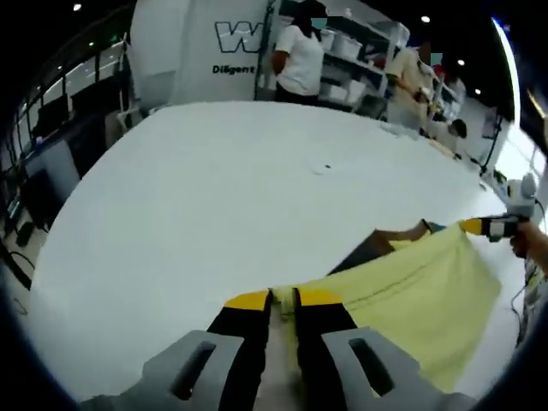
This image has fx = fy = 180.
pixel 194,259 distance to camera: 6 inches
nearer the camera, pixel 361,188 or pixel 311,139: pixel 361,188
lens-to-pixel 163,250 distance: 6 inches
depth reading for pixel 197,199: 8 inches
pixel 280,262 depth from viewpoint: 6 inches
